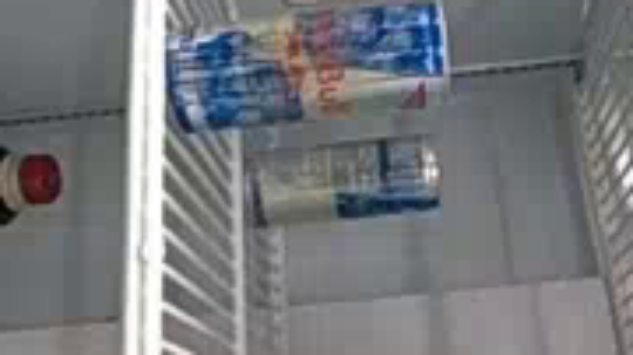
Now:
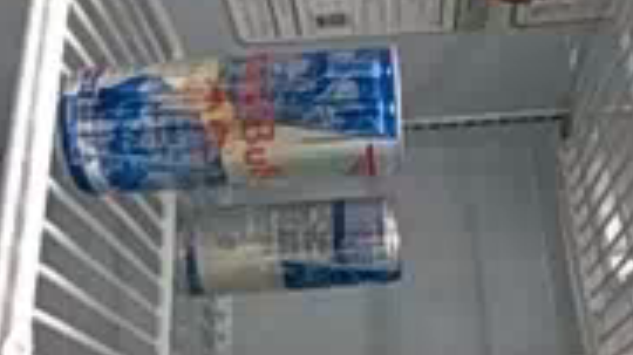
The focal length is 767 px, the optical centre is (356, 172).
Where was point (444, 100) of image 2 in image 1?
[470, 50]
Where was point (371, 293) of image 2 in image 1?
[410, 223]
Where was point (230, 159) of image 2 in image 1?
[307, 98]
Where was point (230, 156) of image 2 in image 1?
[307, 95]
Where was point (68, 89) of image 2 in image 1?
[170, 44]
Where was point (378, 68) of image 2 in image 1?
[426, 19]
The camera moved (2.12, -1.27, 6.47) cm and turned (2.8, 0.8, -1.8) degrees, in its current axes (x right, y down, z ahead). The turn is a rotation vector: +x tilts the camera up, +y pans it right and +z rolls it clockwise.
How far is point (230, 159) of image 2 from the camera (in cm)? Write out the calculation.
Match in image 1: (307, 98)
Lens distortion: small
Corrected for the turn = (307, 98) rotated by (-2.8, -0.8, 1.8) degrees = (298, 134)
Shift in x = 298 - 230 = 68 px
Pixels from centre = 298 - 356 = -58 px
Depth = (focal length * move right - pixels from centre * move ahead) / shift = (767 * 2.12 - (-58) * 6.47) / 68 = (1626.04 - (-375.26)) / 68 = 2001.3 / 68 = 29.4 cm
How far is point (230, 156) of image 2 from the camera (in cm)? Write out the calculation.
Match in image 1: (307, 95)
Lens distortion: small
Corrected for the turn = (307, 95) rotated by (-2.8, -0.8, 1.8) degrees = (298, 131)
Shift in x = 298 - 230 = 68 px
Pixels from centre = 298 - 356 = -58 px
Depth = (focal length * move right - pixels from centre * move ahead) / shift = (767 * 2.12 - (-58) * 6.47) / 68 = (1626.04 - (-375.26)) / 68 = 2001.3 / 68 = 29.4 cm
